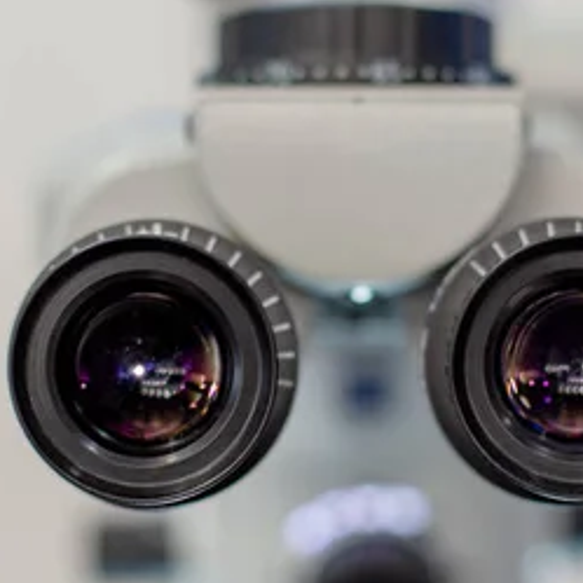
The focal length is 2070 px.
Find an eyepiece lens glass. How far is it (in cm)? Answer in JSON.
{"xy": [143, 371], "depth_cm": 32.0}
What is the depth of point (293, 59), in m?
0.342
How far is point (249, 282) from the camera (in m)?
0.314
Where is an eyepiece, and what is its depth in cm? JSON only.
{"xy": [153, 364], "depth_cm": 32.1}
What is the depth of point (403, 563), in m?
0.414
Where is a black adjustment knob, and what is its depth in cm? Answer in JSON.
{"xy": [357, 47], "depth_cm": 34.1}
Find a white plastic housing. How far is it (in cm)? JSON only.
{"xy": [359, 174], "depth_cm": 32.7}
